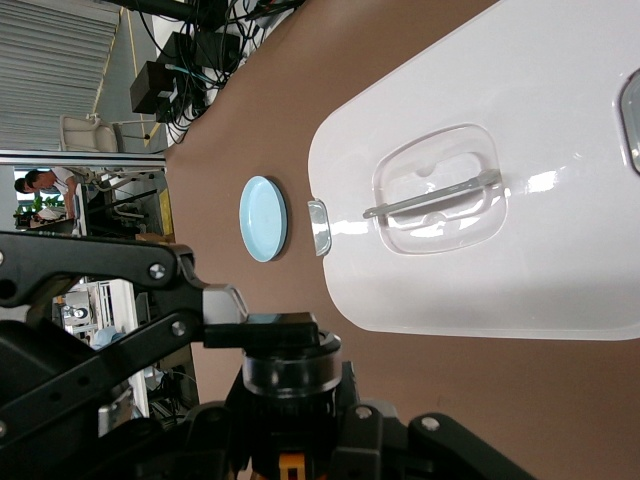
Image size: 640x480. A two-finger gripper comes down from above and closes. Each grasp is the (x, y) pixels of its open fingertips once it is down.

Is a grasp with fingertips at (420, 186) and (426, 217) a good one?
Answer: Yes

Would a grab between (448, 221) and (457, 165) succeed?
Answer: Yes

